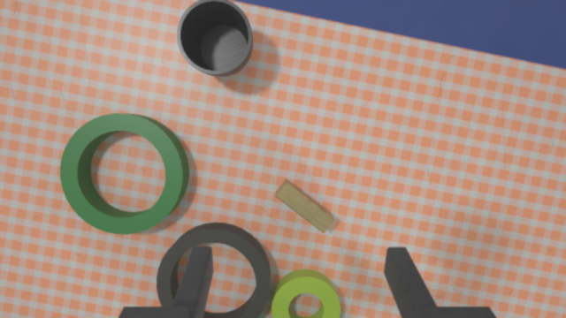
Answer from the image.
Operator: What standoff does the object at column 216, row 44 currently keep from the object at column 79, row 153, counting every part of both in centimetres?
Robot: 6.1 cm
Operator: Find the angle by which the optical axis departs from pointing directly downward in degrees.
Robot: 5°
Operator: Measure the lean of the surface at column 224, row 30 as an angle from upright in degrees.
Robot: 89°
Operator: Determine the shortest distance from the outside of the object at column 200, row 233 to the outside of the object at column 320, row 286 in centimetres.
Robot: 0.5 cm
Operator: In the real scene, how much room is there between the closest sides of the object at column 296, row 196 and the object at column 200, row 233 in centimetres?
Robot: 4.6 cm
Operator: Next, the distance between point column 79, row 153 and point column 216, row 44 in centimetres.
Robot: 15.1 cm
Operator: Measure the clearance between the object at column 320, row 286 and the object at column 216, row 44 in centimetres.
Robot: 18.6 cm
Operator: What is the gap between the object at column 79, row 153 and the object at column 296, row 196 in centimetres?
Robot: 8.1 cm
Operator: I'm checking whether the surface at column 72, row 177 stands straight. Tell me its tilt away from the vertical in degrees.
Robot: 90°
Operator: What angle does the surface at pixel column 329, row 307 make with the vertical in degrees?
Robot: 90°
